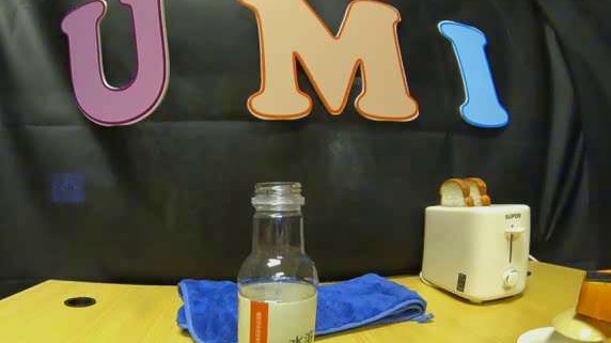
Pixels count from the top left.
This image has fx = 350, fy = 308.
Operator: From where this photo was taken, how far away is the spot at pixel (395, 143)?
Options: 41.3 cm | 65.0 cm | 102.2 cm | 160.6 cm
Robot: 65.0 cm
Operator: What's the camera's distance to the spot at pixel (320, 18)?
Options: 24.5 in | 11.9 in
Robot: 24.5 in
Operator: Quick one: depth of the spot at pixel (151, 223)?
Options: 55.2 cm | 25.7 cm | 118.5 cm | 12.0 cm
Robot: 55.2 cm
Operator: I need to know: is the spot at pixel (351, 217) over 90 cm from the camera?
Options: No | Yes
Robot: No
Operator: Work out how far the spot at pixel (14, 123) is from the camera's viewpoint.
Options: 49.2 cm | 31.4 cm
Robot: 49.2 cm
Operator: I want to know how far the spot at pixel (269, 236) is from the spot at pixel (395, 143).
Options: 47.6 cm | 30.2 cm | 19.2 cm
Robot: 47.6 cm
